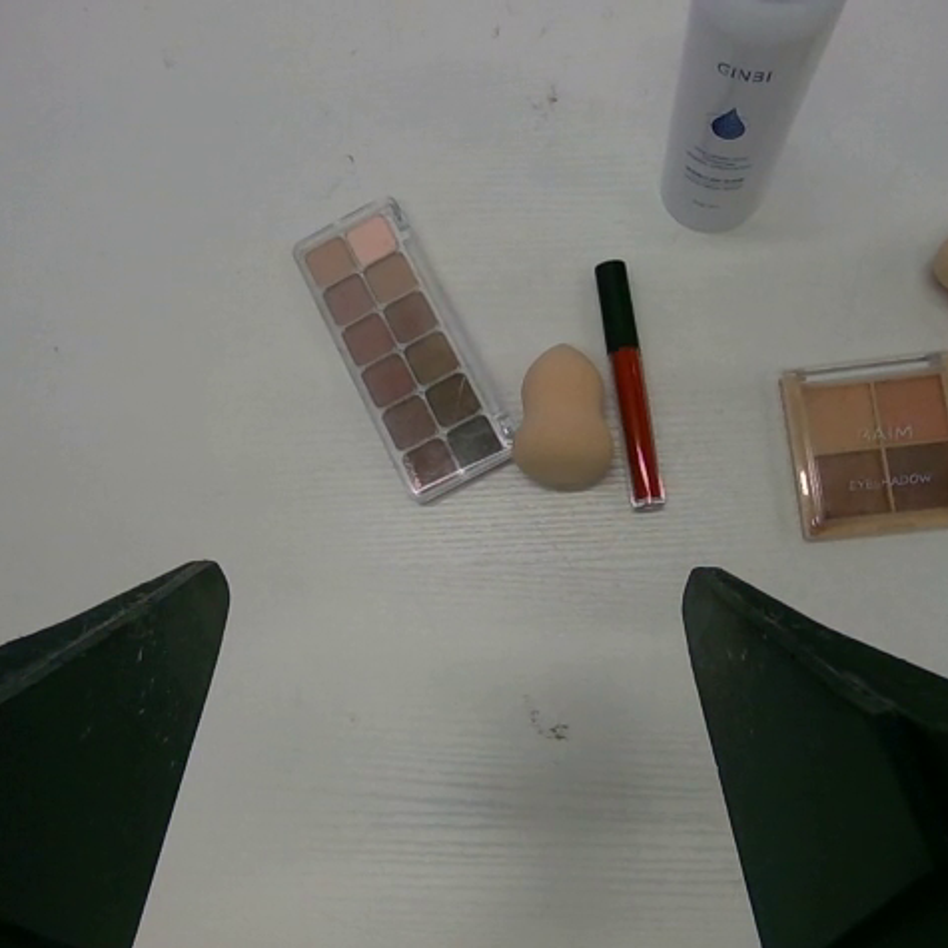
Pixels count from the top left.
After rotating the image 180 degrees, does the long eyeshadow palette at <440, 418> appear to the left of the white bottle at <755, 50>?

No.

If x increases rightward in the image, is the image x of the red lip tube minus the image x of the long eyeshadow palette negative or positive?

Positive.

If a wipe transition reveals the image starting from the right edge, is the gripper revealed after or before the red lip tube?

After.

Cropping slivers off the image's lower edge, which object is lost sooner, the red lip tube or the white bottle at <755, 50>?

The red lip tube.

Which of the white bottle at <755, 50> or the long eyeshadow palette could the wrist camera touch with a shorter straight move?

The white bottle.

